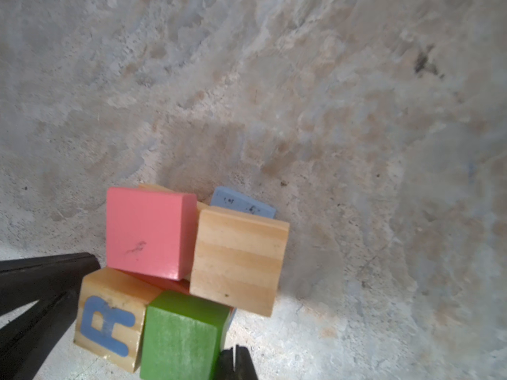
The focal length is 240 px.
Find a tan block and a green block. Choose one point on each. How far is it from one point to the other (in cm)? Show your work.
Tan block: at (240, 244), depth ≈ 8.2 cm
Green block: at (184, 320), depth ≈ 8.9 cm
Difference across the image ≈ 3.3 cm
Depth difference = 8.9 - 8.2 = 0.7 cm
Total distance = sqrt(difference across the image^2 + depth difference^2) = sqrt(3.3^2 + 0.7^2) = 3.4 cm
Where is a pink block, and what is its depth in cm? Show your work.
Position in the image: (150, 220)
Edges: (146, 274), (153, 191)
Size in the image = sqrt((153 - 146)^2 + (274 - 191)^2) = 83 px
Physical size ≈ 2.9 cm
Distance from the camera = focal length * physical size / size in the image = 240 * 2.9 / 83 = 8.4 cm
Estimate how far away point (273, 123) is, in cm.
11.6
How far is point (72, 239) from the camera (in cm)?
15.1
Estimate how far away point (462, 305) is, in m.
0.109
